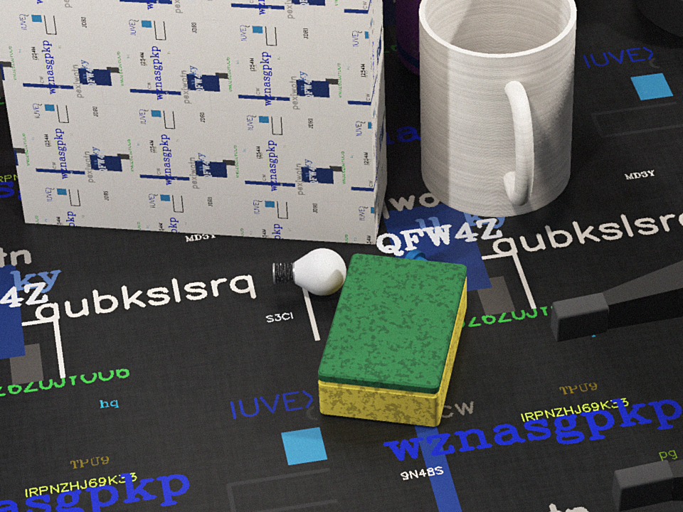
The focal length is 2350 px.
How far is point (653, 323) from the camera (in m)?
1.274
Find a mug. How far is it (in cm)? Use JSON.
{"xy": [496, 102], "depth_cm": 129.2}
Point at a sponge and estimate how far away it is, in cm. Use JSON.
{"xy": [393, 340], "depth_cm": 122.5}
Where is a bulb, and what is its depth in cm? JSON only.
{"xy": [314, 272], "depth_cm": 128.3}
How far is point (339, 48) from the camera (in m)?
1.243
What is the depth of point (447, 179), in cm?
134.2
